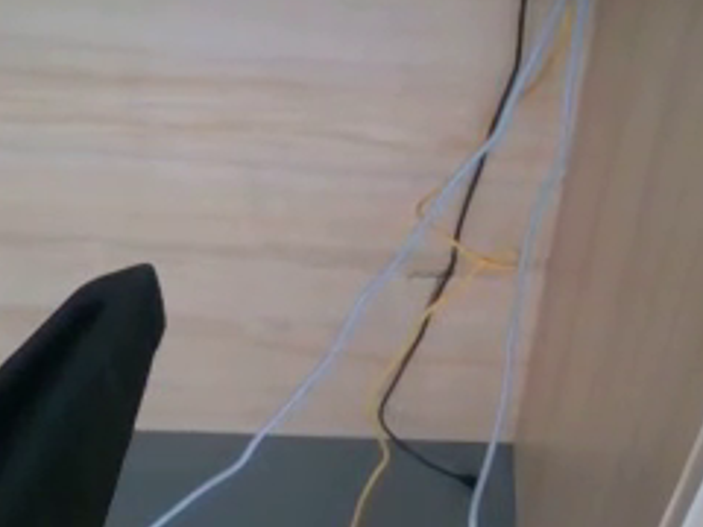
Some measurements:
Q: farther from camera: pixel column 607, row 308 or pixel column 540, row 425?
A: pixel column 540, row 425
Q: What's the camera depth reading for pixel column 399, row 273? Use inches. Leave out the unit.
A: 41.4
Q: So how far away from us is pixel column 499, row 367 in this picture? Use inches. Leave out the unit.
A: 44.4
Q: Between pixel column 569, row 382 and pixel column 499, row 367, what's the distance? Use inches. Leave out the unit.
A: 11.7
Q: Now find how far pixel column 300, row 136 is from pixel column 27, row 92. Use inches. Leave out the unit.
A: 9.7
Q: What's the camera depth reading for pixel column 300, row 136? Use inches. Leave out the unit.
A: 37.4
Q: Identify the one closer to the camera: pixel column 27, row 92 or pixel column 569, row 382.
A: pixel column 569, row 382
